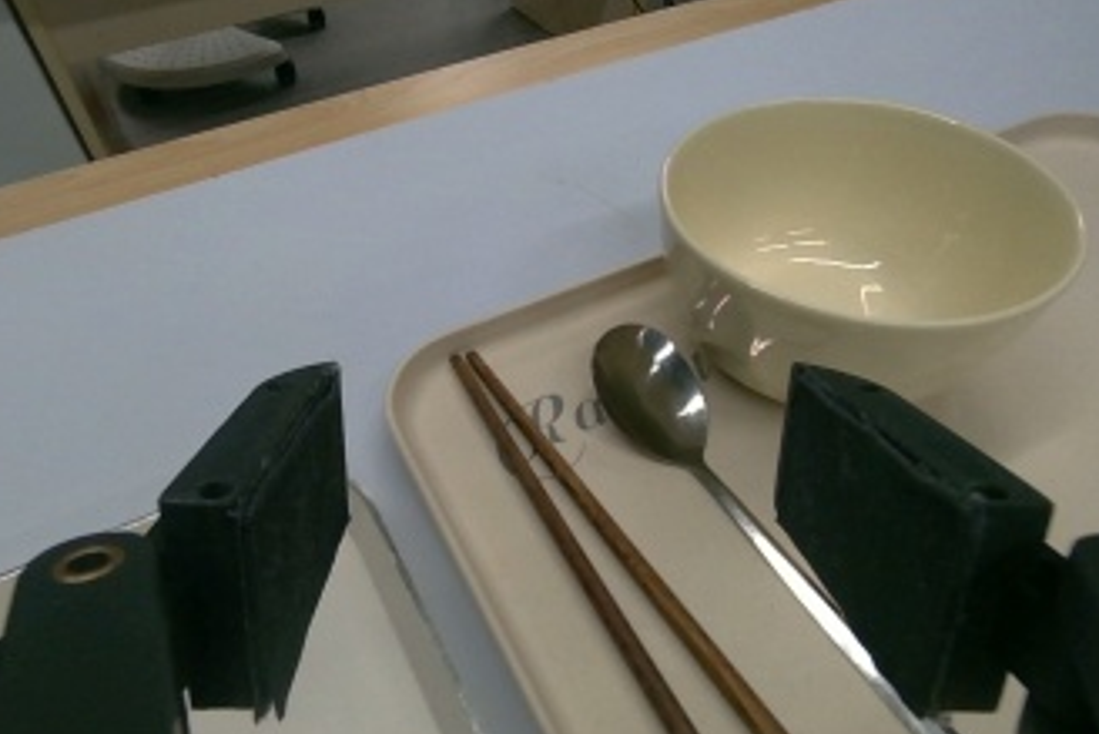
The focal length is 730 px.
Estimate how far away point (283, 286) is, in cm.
31.0
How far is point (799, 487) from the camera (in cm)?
10.0
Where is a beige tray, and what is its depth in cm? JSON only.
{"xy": [1073, 407], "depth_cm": 24.3}
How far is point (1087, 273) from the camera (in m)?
0.289
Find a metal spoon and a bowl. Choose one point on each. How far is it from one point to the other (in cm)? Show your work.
Metal spoon: at (644, 380), depth ≈ 23.6 cm
Bowl: at (872, 232), depth ≈ 27.8 cm
Difference across the image ≈ 11.2 cm
Depth difference = 27.8 - 23.6 = 4.2 cm
Total distance = √(difference across the image² + depth difference²) = √(11.2² + 4.2²) = 12.0 cm
